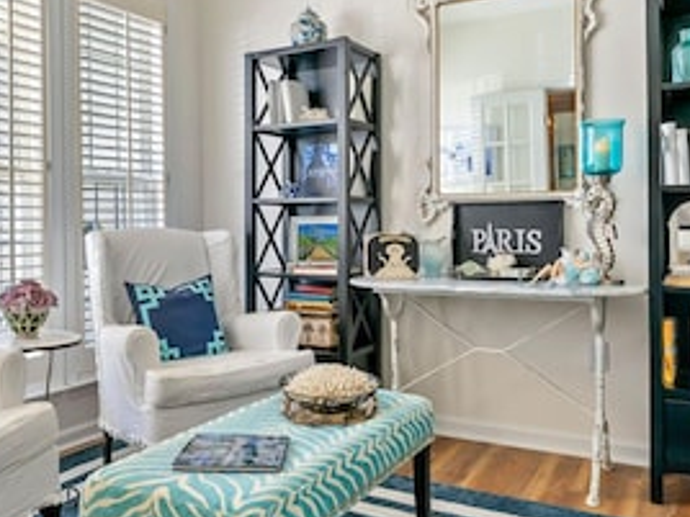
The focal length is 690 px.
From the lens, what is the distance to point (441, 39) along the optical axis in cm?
328

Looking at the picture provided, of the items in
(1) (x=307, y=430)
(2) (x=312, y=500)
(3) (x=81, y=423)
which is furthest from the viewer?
(3) (x=81, y=423)

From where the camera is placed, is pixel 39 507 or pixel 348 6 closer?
pixel 39 507

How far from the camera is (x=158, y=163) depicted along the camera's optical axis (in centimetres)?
367

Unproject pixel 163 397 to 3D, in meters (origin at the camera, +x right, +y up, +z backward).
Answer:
(-0.66, -0.49, -2.41)

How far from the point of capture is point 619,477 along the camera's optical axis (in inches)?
113

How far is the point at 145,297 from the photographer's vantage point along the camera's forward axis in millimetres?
2793

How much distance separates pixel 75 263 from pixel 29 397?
636mm

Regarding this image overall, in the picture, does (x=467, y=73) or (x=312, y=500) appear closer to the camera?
(x=312, y=500)

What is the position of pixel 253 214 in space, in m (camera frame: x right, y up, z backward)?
(-0.48, 0.23, -3.48)

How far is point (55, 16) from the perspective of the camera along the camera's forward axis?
3016 mm

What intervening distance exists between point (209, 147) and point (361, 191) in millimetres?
1093

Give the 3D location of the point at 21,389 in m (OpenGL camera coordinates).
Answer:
(-0.99, -0.39, -2.02)

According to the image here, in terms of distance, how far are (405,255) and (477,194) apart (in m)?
0.44

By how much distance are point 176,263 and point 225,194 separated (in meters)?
0.90

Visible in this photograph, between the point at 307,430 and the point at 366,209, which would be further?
the point at 366,209

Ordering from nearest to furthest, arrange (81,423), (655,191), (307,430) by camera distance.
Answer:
(307,430) → (655,191) → (81,423)

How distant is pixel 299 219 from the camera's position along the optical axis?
11.8ft

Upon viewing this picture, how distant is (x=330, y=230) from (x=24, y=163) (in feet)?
4.85

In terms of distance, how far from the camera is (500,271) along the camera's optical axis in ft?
10.3

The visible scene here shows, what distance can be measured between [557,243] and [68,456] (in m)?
2.34

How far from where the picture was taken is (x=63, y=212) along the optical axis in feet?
10.1

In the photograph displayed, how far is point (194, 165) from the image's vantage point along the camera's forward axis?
393 centimetres
